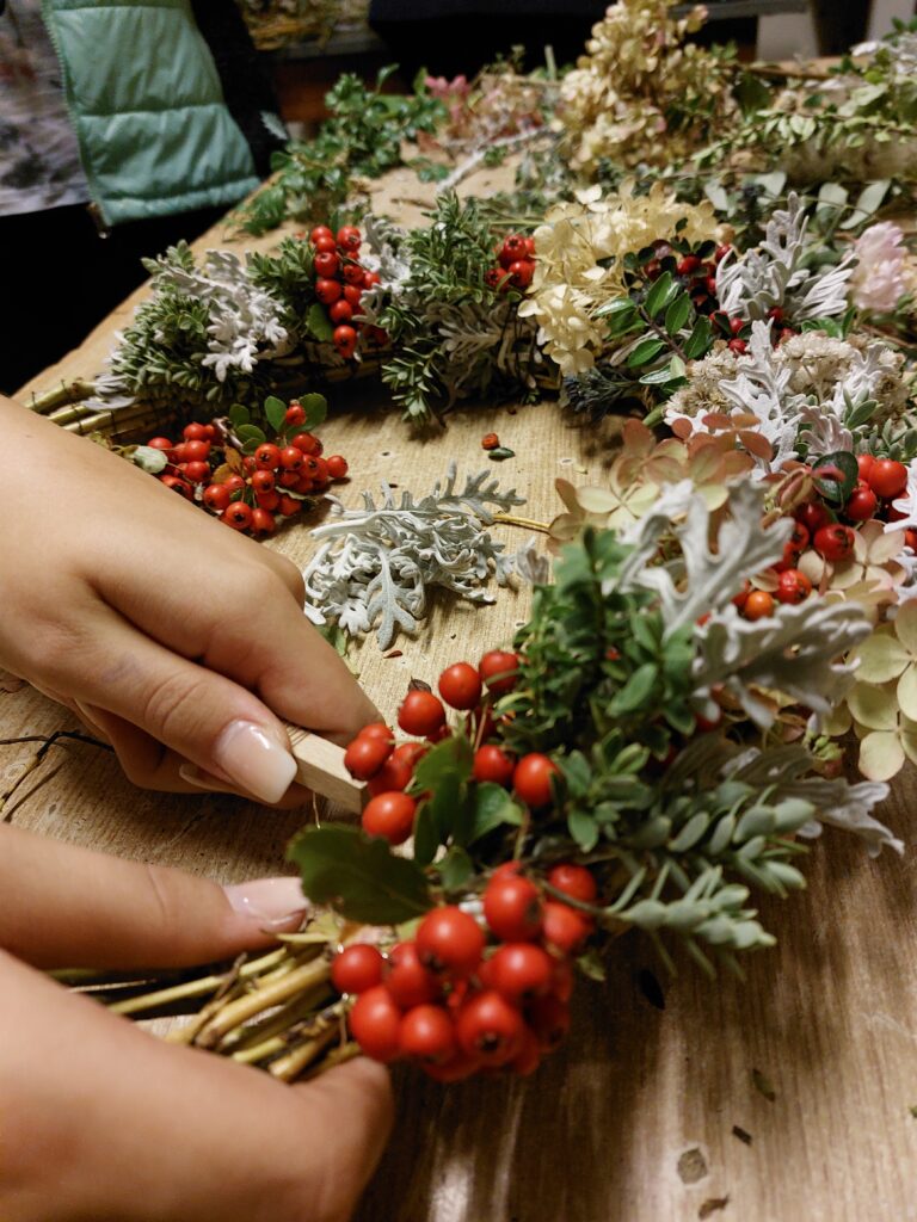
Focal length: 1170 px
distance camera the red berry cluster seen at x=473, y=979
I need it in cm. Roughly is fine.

21 centimetres

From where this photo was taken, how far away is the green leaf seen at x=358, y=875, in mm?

221 millimetres

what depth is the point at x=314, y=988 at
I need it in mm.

240 millimetres

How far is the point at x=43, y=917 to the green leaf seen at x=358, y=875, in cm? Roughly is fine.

7 centimetres

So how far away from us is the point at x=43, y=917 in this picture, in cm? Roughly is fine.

24 centimetres

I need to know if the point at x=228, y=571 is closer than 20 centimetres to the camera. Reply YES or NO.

NO

